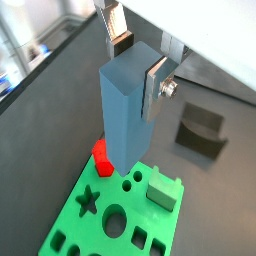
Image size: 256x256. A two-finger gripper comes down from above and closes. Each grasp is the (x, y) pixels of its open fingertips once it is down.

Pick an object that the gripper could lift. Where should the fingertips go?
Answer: [[145, 181], [180, 199]]

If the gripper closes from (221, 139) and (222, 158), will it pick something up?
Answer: No

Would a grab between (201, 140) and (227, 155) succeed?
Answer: No

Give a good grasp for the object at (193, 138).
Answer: [[207, 134], [222, 162]]

